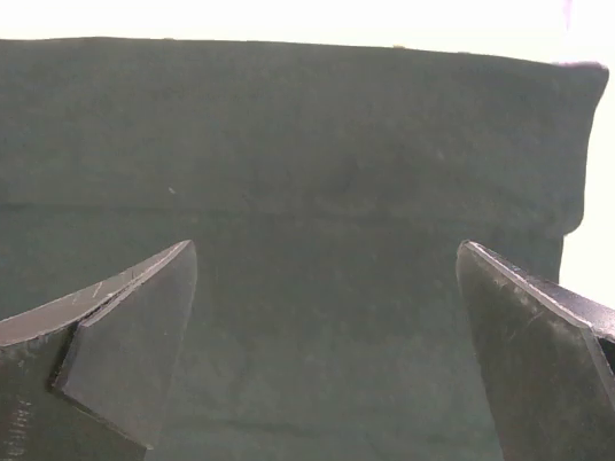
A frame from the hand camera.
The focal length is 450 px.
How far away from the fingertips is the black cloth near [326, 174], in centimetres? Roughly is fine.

About 15 centimetres.

